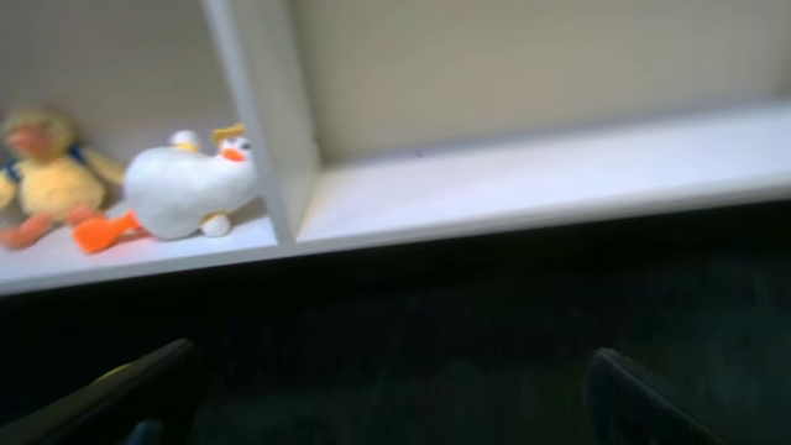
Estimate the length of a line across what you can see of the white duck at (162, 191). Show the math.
Physical span ≈ 8.0 cm
Edges: (157, 148), (168, 238)
Apparent span = √((168 - 157)² + (238 - 148)²) = 91 px
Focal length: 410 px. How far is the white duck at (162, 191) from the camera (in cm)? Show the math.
Depth = focal length × physical span / apparent span = 410 × 8.0 / 91 = 36.0 cm
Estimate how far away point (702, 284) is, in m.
0.308
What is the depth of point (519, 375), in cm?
27.1
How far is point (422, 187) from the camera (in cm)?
38.9
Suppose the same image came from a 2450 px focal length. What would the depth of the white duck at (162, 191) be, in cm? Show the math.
Depth = focal length × physical span / apparent span = 2450 × 8.0 / 91 = 215.4 cm
